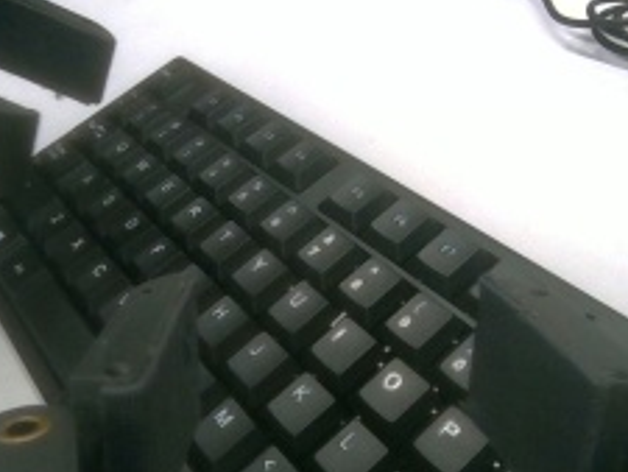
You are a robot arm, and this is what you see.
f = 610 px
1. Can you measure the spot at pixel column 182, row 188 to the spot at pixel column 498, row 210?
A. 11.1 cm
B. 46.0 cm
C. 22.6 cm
A.
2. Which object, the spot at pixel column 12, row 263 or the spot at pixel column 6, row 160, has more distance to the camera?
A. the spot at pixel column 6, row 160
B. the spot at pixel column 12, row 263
B.
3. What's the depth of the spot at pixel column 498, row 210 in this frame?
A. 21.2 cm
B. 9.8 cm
A.
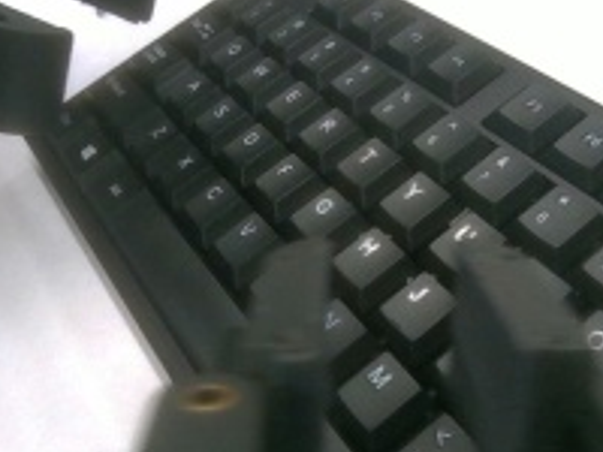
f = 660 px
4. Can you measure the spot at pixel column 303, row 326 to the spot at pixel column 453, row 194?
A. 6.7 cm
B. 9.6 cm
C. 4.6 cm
B.
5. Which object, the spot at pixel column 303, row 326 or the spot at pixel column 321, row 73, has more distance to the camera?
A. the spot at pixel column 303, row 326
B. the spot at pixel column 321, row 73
B.
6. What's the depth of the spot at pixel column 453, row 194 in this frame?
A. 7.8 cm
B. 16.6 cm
B.
